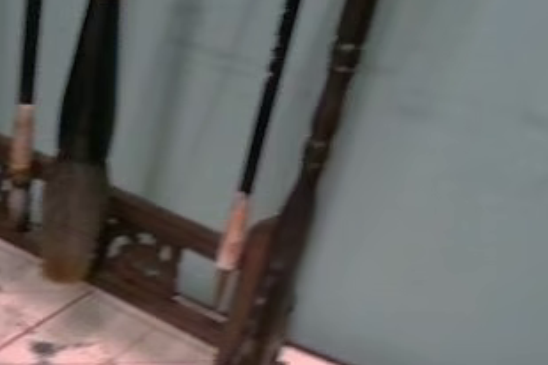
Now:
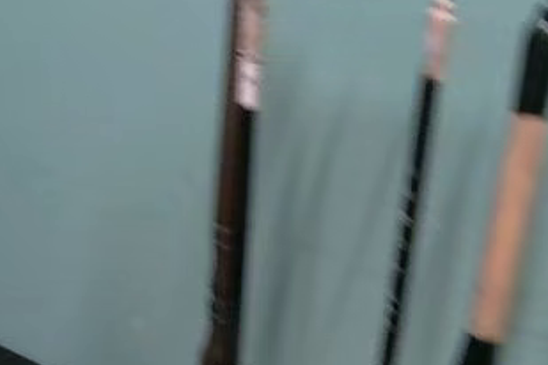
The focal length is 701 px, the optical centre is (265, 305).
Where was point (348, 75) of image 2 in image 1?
out of view
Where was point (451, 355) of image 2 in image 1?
[135, 72]
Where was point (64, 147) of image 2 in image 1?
out of view
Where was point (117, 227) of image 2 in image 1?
out of view
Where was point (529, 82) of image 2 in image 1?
out of view
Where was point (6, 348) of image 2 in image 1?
out of view
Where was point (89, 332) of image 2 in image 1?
out of view
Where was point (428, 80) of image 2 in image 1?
out of view
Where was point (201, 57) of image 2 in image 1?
out of view
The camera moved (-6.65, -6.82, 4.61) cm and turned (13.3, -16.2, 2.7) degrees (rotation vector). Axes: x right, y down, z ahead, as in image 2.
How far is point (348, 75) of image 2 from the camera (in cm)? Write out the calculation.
Match in image 1: out of view, so can't triangulate
Estimated depth: about 40.3 cm
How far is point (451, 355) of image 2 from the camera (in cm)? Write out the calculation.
Match in image 1: (135, 72)
Lens distortion: small
Corrected for the turn = (135, 72) rotated by (-13.3, 16.2, -2.7) degrees = (331, 247)
Parallax in x = 331 - 451 = -120 px
Pixels from centre = 331 - 265 = 66 px
Depth = (focal length * move right - pixels from centre * move ahead) / parallax = (701 * (-6.65) - 66 * 4.61) / (-120) = (-4661.65 - 304.26) / (-120) = -4965.91 / (-120) = 41.4 cm
